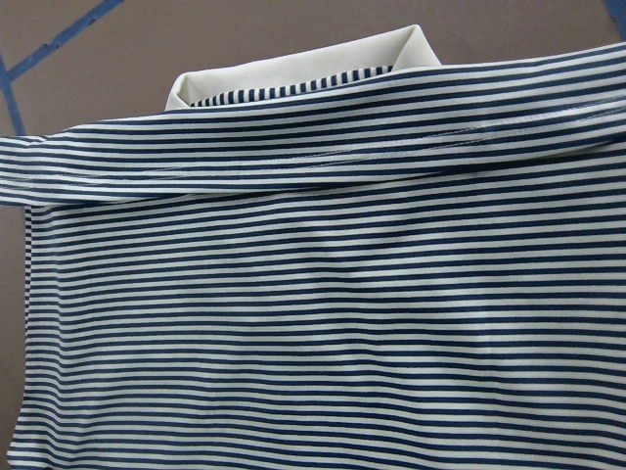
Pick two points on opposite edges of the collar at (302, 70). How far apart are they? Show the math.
Physical span: about 16.8 cm
Endpoints: (168, 97), (429, 45)
Apparent span = sqrt((429 - 168)^2 + (97 - 45)^2) = 266 px
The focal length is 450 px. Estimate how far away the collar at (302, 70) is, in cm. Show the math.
Depth = focal length * physical span / apparent span = 450 * 16.8 / 266 = 28.4 cm
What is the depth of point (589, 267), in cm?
23.3
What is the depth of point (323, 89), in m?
0.262
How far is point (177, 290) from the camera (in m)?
0.301
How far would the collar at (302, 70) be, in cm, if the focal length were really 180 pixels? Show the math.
Depth = focal length * physical span / apparent span = 180 * 16.8 / 266 = 11.4 cm
